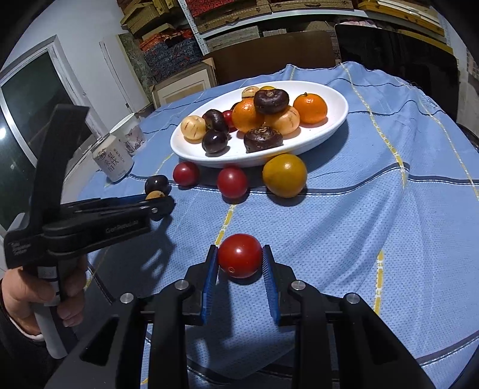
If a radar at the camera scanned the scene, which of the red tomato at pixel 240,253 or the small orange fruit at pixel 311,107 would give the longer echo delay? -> The small orange fruit
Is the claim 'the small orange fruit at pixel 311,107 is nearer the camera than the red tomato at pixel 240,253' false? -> Yes
